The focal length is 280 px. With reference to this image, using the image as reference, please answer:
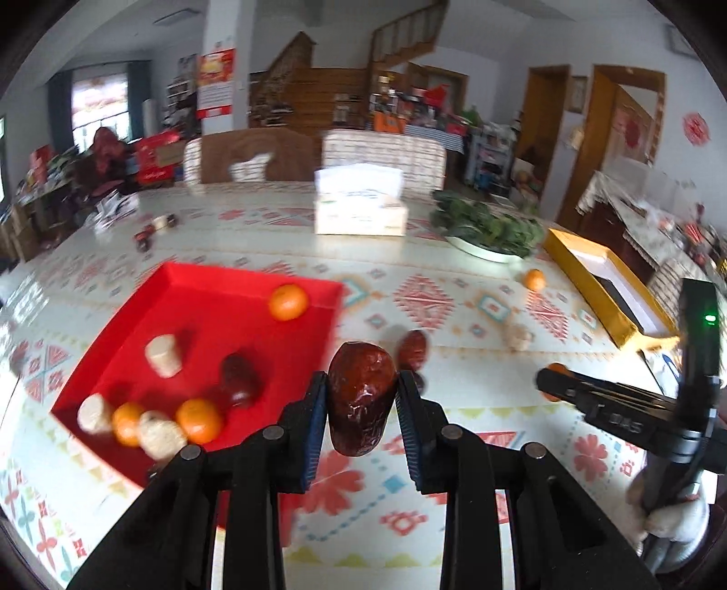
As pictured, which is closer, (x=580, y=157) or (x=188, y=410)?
(x=188, y=410)

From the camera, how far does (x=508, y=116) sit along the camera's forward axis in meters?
3.134

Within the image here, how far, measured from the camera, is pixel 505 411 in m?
0.216

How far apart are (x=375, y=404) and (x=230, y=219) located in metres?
0.478

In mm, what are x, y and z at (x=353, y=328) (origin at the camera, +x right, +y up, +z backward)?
(-10, -23, -282)

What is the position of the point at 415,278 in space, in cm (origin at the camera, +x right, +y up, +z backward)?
(6.8, 3.5, -36.0)

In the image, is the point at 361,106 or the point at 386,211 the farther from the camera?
the point at 361,106

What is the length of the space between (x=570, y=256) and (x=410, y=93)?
10.174ft

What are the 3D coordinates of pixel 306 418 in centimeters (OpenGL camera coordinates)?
(-1.9, -3.7, -8.6)

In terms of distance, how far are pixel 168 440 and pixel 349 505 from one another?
13.2 centimetres

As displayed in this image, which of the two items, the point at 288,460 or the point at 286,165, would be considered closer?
the point at 288,460

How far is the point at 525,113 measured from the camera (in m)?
2.609

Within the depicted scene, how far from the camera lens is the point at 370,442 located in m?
0.112

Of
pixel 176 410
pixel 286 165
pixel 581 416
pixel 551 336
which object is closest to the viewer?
pixel 176 410

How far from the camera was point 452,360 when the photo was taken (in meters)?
0.260

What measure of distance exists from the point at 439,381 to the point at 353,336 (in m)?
0.094

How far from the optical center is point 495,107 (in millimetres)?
3457

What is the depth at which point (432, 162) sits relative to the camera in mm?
849

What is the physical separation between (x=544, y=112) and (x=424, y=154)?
129.06 inches

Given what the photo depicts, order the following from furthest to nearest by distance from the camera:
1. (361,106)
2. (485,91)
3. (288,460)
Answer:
(485,91)
(361,106)
(288,460)

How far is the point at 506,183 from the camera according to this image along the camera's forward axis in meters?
3.234

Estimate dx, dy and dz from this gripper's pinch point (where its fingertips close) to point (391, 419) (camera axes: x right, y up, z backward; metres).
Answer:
(0.023, -0.055, -0.078)

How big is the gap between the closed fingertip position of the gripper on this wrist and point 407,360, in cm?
10.6

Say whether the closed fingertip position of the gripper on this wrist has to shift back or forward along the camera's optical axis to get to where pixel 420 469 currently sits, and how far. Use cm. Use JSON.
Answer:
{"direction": "back", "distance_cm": 6.2}

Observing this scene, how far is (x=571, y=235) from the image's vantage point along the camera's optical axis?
48.6cm

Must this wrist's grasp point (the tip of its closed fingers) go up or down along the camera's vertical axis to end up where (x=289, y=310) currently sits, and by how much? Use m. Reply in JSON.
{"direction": "up", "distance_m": 0.030}

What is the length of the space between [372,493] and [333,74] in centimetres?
485.3
